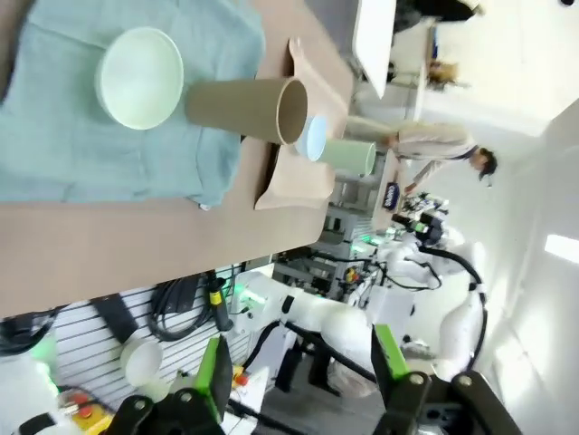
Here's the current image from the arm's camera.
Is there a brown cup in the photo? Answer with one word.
Yes

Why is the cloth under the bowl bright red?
The cloth under the bowl isn't red; it's a muted blue-green.

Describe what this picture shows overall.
A tabletop with a cloth, a bowl and several cups is seen turned on its side in a bright indoor workspace. White robot arms and black cables are nearby, and black gripper fingers with green parts reach in from the edge. A person in a cap stands in the background.

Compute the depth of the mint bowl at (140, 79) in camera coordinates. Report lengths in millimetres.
343

